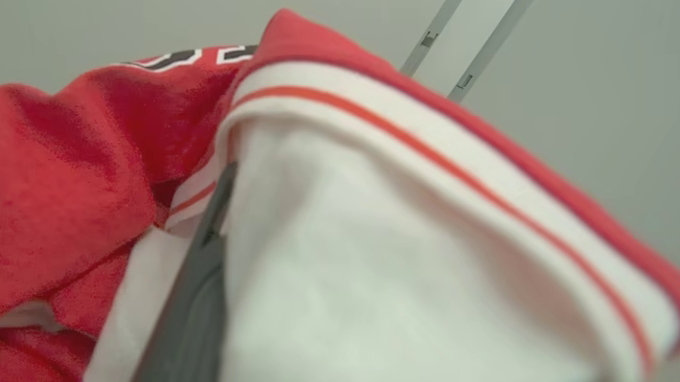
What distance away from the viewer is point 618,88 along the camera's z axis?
2.301 feet

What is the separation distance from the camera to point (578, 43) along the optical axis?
0.70 m

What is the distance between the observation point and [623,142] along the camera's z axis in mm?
697

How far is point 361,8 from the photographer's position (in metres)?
0.65

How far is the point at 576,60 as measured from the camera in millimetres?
697

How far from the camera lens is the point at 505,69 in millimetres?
706

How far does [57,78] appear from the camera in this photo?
0.54 meters

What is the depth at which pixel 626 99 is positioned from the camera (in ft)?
2.30
